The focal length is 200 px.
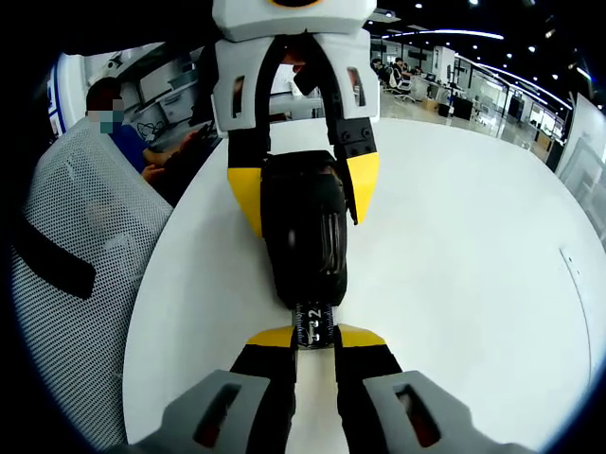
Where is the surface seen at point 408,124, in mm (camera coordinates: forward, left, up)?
(395, -239, 262)

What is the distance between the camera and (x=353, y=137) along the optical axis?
10.7cm

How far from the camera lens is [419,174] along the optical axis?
24.1 centimetres

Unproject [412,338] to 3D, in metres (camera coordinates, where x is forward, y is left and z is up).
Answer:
(0.113, -0.071, -0.074)

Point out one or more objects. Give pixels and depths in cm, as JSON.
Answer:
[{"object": "black rounded tape measure case", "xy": [304, 235], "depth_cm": 9.9}]

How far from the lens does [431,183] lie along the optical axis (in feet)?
0.75

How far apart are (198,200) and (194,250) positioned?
0.294ft

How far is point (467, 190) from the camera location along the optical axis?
216 millimetres

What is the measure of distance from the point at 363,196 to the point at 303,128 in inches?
12.86

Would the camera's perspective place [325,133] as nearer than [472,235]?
No

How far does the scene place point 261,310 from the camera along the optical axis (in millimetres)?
137

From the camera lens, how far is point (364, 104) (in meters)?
0.10

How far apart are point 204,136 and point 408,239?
0.86m

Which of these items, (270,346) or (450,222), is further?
(450,222)

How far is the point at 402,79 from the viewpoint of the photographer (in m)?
3.28

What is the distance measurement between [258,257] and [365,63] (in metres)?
0.17

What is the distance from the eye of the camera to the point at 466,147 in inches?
12.74

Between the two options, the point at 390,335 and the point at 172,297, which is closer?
the point at 390,335
